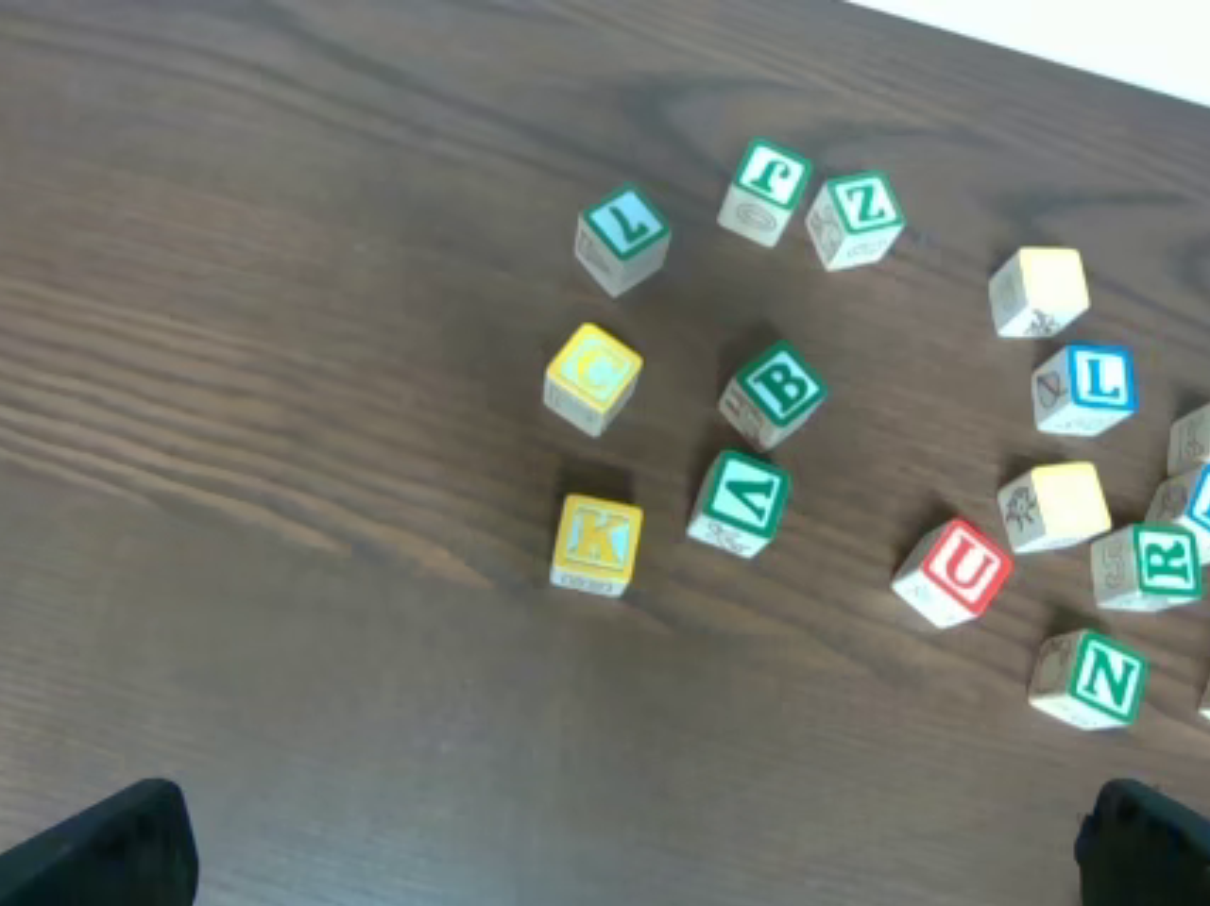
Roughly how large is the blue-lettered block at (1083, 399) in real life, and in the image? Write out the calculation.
Real span ≈ 4.0 cm
Edge pixels: (1083, 343), (1083, 434)
Span in pixels = 434 - 343 = 91 px
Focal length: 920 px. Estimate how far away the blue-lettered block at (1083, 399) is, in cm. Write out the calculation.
Distance from the camera = focal length * real span / span in pixels = 920 * 4.0 / 91 = 40.4 cm
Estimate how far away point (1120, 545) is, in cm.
39.0
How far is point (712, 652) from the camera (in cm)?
37.5
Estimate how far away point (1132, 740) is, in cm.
38.8
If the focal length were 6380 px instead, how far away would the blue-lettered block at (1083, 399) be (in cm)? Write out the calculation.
Distance from the camera = focal length * real span / span in pixels = 6380 * 4.0 / 91 = 280.4 cm
